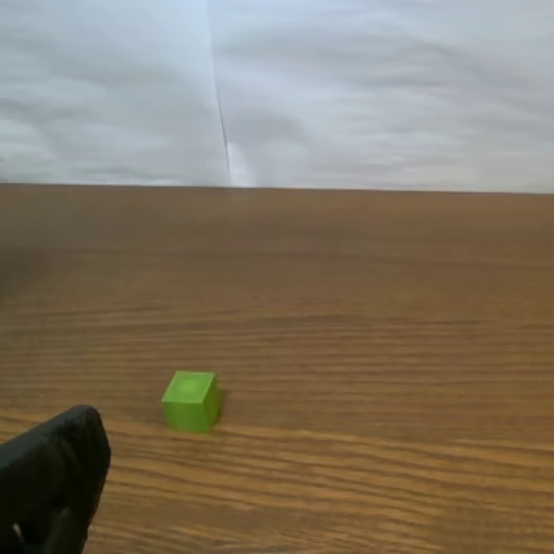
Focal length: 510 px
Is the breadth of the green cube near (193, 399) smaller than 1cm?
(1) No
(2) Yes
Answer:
1
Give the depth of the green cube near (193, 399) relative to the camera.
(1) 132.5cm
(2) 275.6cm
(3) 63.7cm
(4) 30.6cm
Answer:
4
